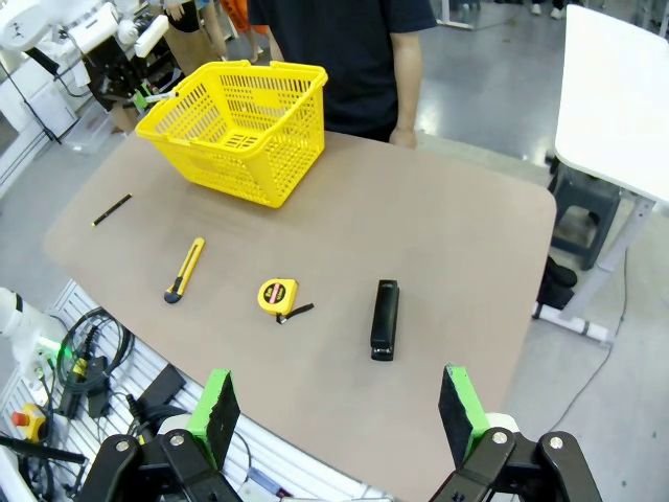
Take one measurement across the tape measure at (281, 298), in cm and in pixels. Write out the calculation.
Real size ≈ 7.3 cm
Edge pixels: (269, 280), (294, 315)
Size in the image = √((294 - 269)² + (315 - 280)²) = 43 px
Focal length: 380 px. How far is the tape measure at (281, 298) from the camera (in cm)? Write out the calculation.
Depth = focal length × real size / size in the image = 380 × 7.3 / 43 = 64.5 cm
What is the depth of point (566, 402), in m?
1.219
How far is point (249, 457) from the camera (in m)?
0.630
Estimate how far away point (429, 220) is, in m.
0.658
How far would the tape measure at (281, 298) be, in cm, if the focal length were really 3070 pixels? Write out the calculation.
Depth = focal length × real size / size in the image = 3070 × 7.3 / 43 = 521.2 cm
